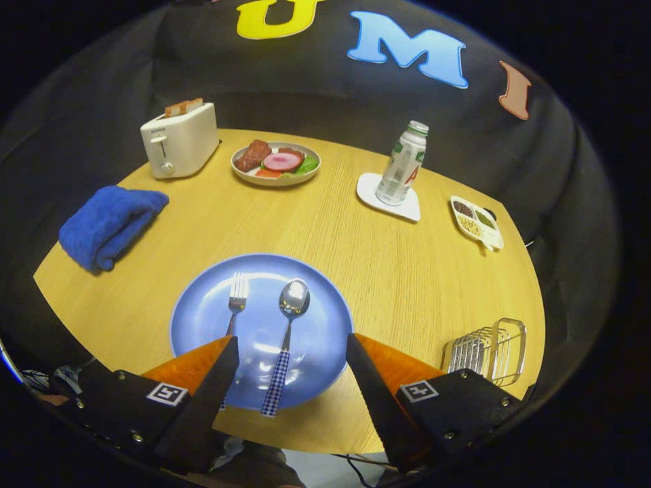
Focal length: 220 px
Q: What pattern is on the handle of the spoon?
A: The spoon's handle has a dark blue and white checkered pattern.
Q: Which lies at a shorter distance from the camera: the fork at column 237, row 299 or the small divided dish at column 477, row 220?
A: fork
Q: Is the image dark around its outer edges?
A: Yes, the corners fade to black around a rounded wide-angle view.
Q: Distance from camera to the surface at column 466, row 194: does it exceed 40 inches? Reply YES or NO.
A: NO
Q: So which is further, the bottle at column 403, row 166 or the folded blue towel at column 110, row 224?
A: bottle
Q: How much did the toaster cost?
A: Can't tell from the photo.
